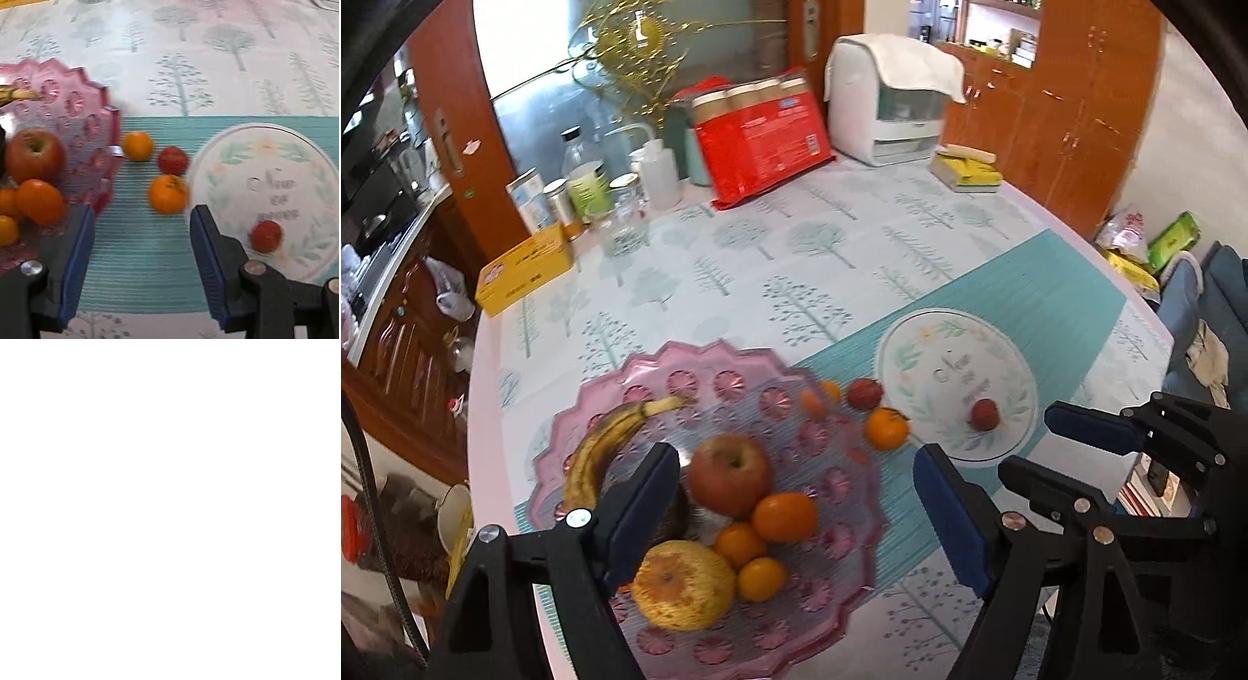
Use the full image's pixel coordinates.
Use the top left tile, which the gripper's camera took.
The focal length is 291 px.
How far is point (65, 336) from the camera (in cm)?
22.0
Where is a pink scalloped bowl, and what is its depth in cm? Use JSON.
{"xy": [93, 114], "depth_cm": 30.5}
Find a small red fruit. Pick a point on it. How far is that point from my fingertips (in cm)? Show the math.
Where the fingertips would meet: pixel (144, 216), depth ≈ 12.9 cm
Small red fruit: pixel (173, 160), depth ≈ 30.1 cm
Forward = object depth − fingertip depth = 30.1 − 12.9 = 17.2 cm
Right of the fingertips ≈ 3.2 cm
Down from the fingertips ≈ -1.2 cm
Distance = √(forward² + right² + down²) = √(17.2² + 3.2² + (-1.2)²) = 17.5 cm
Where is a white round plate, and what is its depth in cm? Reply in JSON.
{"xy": [322, 166], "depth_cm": 31.2}
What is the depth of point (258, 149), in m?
0.333
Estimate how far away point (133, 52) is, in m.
0.448
